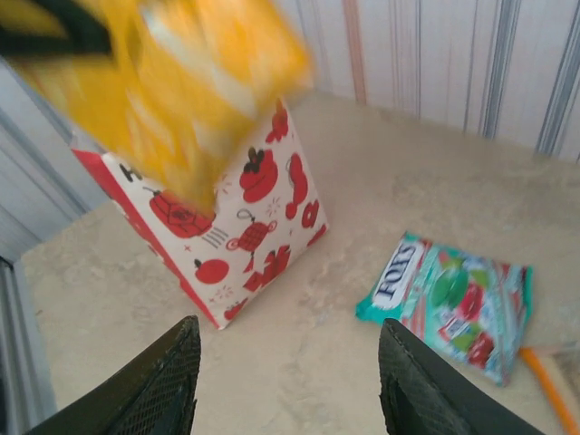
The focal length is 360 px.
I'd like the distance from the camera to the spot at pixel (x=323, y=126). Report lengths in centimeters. That's 72.1 cm.
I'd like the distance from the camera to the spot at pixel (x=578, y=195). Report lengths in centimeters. That's 44.7 cm.
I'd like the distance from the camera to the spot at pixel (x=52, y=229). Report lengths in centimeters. That's 76.2 cm.
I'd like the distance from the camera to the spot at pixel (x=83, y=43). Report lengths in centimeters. That's 13.9 cm.
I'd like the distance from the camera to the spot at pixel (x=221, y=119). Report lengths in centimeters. That's 13.6 cm.
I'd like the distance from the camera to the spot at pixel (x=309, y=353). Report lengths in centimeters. That's 39.6 cm.
